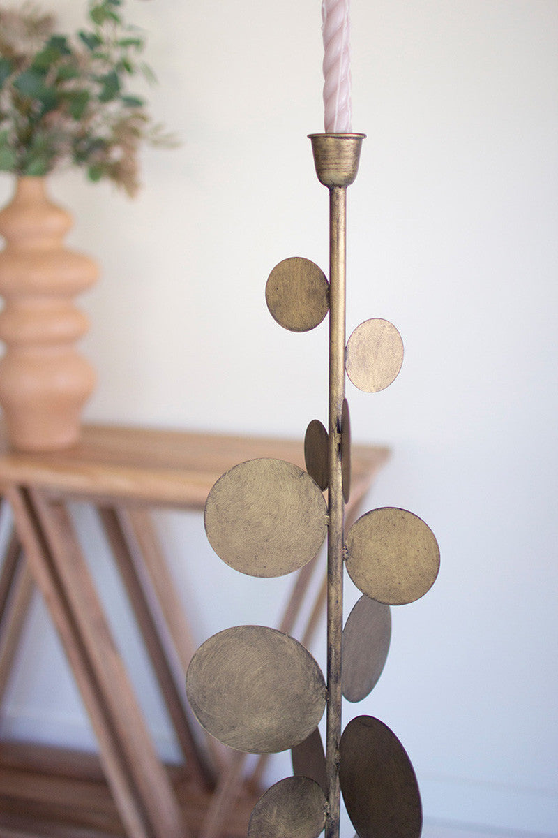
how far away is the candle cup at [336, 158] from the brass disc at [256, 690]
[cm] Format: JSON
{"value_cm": 43.1}
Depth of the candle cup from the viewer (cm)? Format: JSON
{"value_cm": 93.2}
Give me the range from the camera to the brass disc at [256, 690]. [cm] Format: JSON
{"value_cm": 95.7}
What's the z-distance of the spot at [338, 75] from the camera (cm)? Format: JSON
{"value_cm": 93.2}
